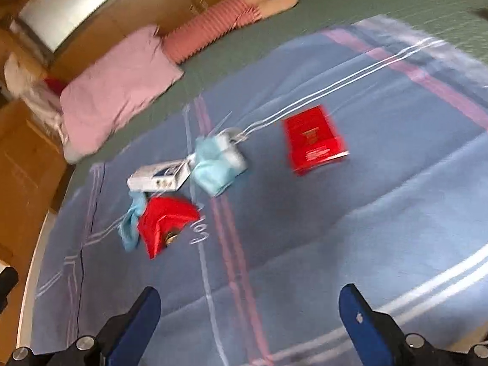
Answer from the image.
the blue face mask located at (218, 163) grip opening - 6.4 cm
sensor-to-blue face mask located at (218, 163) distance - 30.7 cm
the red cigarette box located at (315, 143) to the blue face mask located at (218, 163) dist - 11.6 cm
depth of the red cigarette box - 26.6 cm
